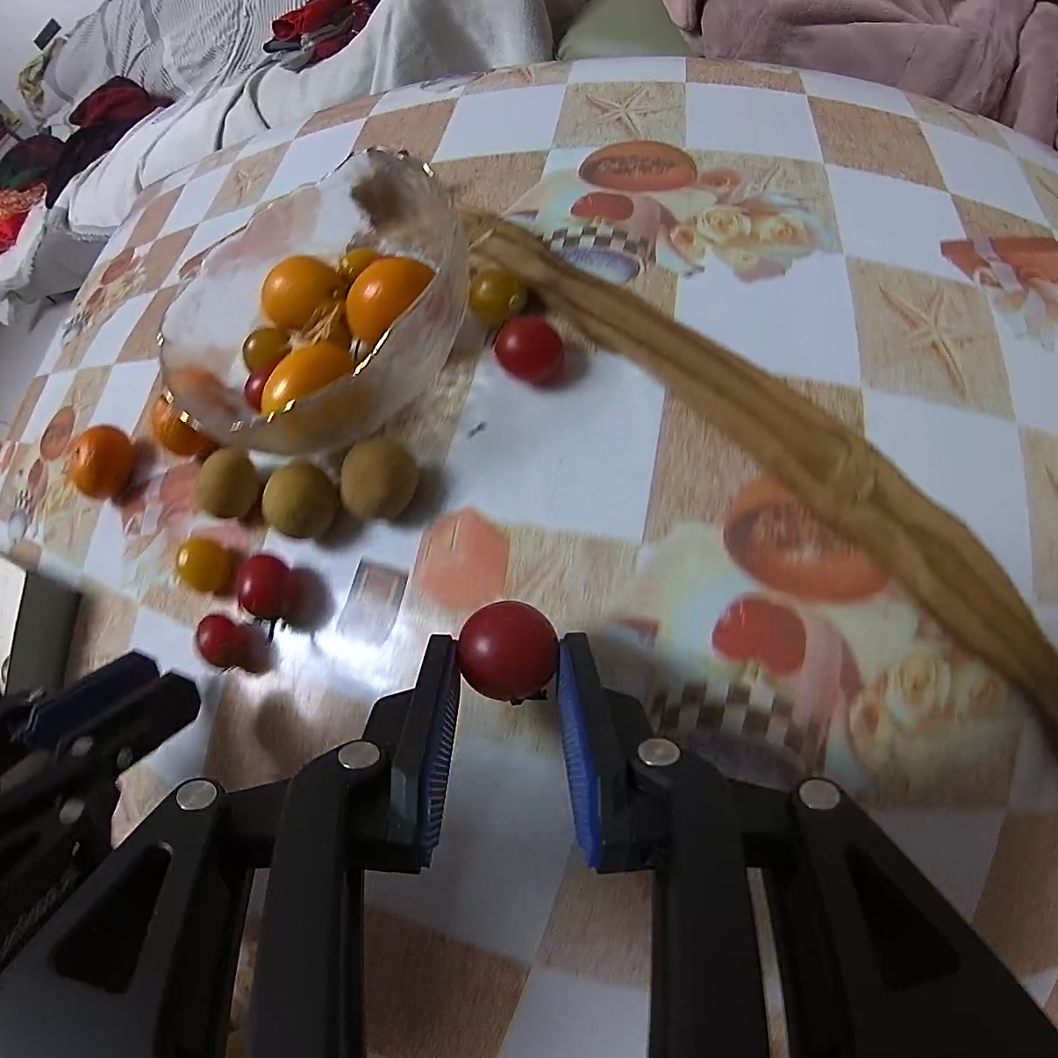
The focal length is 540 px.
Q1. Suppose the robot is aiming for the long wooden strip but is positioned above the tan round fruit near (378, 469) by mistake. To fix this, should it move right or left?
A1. Right.

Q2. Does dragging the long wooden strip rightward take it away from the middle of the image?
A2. Yes.

